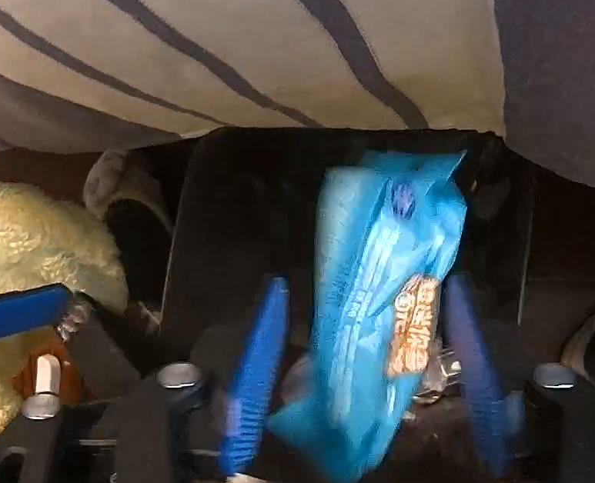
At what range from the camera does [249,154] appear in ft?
0.857

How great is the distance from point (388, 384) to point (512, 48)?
0.098 metres

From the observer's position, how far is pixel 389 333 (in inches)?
5.07

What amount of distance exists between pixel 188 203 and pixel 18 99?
11.4cm

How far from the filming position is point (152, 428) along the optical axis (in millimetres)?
70

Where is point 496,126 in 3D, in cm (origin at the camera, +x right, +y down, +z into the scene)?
(8.6, -4.9, 18.8)

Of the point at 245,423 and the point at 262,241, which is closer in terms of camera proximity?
the point at 245,423

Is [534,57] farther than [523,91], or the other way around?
[523,91]

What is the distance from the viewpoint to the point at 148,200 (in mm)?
498

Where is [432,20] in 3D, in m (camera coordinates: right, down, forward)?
(0.033, -0.054, 0.104)

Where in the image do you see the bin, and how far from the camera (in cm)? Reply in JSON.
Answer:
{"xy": [225, 205], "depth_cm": 26.4}

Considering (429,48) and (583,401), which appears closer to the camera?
(583,401)

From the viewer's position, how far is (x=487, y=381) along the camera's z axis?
0.278ft

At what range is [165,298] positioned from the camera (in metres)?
0.267

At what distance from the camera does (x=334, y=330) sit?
0.130 m

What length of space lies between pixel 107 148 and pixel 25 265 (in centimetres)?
11.4

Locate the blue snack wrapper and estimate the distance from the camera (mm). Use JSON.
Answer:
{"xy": [379, 298], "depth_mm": 128}

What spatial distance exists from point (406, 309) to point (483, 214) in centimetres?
10.5

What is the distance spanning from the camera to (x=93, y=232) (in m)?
0.395
